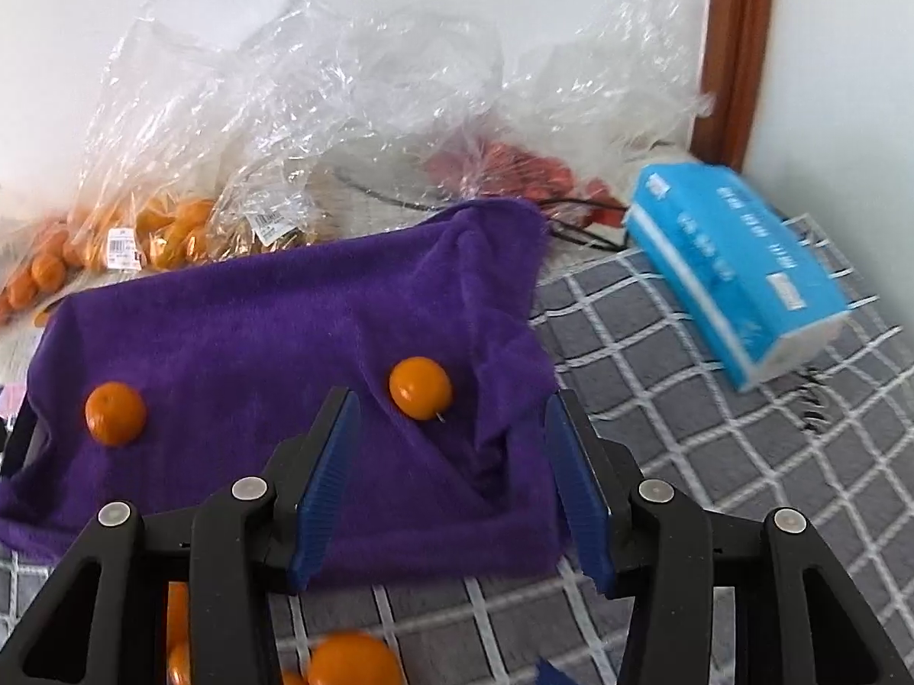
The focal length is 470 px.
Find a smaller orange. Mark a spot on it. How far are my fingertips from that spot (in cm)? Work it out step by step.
Where the fingertips would meet: pixel (455, 410), depth: about 12.9 cm
Smaller orange: pixel (420, 389), depth: about 23.1 cm
Ahead = object depth - fingertip depth = 23.1 - 12.9 = 10.2 cm
Right of the fingertips: about -1.7 cm
Down from the fingertips: about 1.8 cm
Distance = sqrt(ahead^2 + right^2 + down^2) = sqrt(10.2^2 + (-1.7)^2 + 1.8^2) = 10.5 cm
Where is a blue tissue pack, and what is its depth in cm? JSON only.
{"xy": [759, 295], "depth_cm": 21.5}
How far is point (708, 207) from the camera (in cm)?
26.2
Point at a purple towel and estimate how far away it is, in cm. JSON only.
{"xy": [234, 351], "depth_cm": 28.6}
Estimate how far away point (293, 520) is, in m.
0.07
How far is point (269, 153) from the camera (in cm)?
32.4
